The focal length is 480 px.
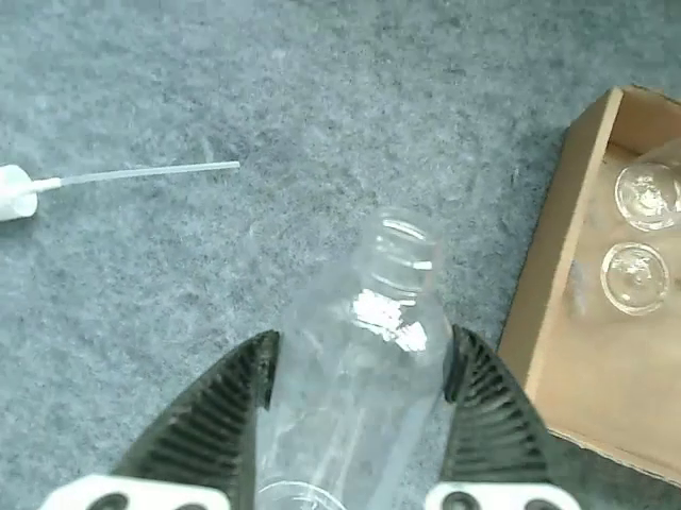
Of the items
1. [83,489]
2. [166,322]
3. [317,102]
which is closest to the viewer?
[83,489]

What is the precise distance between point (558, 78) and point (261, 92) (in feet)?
0.52

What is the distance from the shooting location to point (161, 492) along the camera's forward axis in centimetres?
7.1

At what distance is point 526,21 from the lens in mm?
261

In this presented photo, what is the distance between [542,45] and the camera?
0.26 m

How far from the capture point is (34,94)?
235 mm

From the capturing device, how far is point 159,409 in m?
0.22

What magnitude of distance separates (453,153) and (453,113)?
22 mm

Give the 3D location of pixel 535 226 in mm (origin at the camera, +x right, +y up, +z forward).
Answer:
(93, 15, 245)

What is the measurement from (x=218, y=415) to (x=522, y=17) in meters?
0.26

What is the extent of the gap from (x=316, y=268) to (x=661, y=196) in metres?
0.18

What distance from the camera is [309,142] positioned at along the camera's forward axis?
0.796 ft

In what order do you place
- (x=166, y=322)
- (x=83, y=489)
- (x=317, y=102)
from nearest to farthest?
1. (x=83, y=489)
2. (x=166, y=322)
3. (x=317, y=102)

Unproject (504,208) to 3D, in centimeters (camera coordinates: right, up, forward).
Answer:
(7.8, 2.4, 24.5)

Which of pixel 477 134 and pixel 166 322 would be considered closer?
pixel 166 322

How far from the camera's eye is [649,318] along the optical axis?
0.24 m

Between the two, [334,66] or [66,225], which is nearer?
[66,225]

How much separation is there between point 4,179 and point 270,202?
0.384ft

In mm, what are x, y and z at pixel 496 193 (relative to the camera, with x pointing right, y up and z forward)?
(74, 32, 246)

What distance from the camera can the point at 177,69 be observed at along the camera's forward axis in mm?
243

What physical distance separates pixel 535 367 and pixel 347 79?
6.53 inches

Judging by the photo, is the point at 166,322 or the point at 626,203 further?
the point at 626,203

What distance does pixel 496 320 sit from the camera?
237 mm
